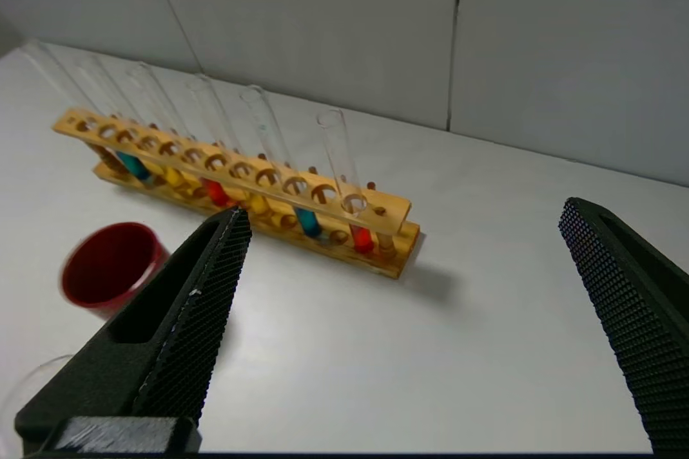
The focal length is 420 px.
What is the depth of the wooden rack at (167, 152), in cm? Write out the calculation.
Real span ~ 41.8 cm
Opposite edges: (55, 124), (415, 243)
Span in pixels = sqrt((415 - 55)**2 + (243 - 124)**2) = 379 px
Depth = focal length * real span / span in pixels = 420 * 41.8 / 379 = 46.3 cm
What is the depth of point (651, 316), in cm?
8.5
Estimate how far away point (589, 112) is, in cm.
42.9
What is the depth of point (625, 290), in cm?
9.4
